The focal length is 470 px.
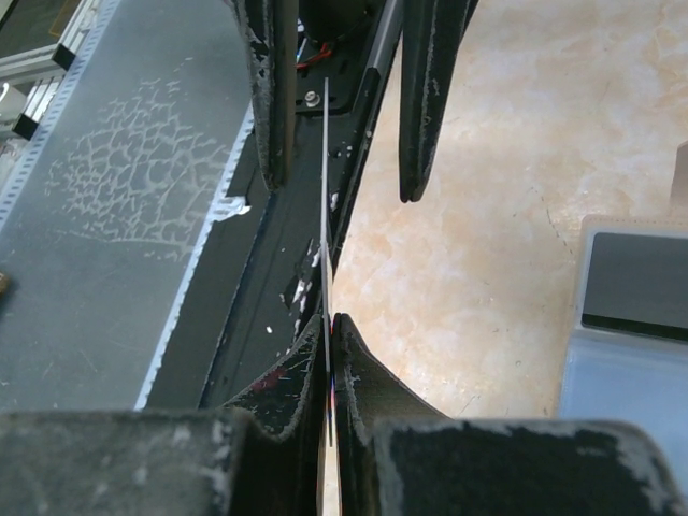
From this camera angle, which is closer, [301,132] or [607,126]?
[607,126]

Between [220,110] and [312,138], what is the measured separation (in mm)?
128

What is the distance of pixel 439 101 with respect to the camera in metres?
0.097

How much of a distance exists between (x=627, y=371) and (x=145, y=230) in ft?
1.333

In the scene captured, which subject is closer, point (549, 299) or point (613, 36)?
point (549, 299)

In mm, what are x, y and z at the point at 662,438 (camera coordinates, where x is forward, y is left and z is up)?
(212, -148, -83)

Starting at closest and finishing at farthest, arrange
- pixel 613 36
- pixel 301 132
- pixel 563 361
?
pixel 563 361 < pixel 613 36 < pixel 301 132

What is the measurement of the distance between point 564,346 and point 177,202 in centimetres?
35.2

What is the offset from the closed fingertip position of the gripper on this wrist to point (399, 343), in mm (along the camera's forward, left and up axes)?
(150, -39, -33)

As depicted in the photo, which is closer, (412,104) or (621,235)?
(412,104)

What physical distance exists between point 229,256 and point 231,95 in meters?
0.187

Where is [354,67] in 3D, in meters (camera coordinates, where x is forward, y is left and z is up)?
(0.404, -0.009, 0.166)

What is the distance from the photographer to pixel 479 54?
0.362m

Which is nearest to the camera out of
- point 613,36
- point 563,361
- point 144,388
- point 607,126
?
point 563,361

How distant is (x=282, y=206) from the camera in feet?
1.267

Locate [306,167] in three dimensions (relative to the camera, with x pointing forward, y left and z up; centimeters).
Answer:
(39.1, 3.1, 7.6)

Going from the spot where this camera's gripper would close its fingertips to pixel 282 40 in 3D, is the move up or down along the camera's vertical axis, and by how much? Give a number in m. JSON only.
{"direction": "up", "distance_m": 0.066}

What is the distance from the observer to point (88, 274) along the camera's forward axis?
0.460 metres

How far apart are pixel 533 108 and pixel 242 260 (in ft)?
0.805

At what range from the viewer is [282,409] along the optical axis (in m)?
0.077

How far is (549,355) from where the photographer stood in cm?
25.7

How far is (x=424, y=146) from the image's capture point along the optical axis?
0.330 feet

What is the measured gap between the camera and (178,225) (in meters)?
0.428

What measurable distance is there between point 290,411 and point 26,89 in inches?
33.06

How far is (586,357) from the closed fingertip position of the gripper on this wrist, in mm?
162

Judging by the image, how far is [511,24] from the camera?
0.359 meters

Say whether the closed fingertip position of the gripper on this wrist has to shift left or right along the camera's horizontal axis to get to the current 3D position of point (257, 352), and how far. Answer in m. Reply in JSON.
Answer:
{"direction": "left", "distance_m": 0.060}
